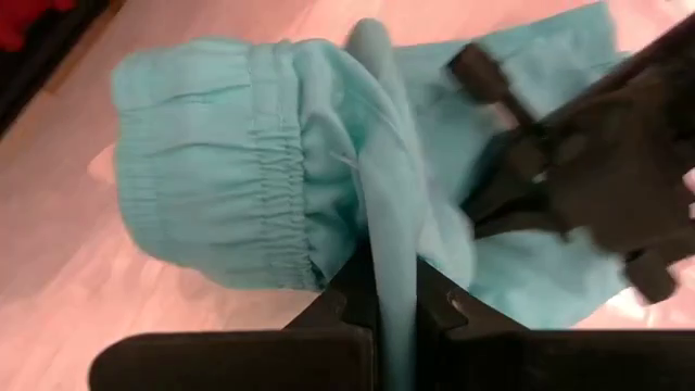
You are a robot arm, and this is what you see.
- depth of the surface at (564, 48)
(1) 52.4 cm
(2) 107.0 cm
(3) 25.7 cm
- (3)
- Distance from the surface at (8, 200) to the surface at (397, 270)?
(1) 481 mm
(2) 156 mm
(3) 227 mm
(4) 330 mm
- (3)
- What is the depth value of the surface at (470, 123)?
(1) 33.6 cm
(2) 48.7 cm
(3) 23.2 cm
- (3)
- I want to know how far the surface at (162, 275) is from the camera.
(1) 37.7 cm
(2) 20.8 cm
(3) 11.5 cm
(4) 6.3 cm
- (2)
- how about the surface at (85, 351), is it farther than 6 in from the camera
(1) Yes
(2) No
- (1)
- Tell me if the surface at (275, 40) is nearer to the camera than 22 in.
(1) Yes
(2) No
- (1)
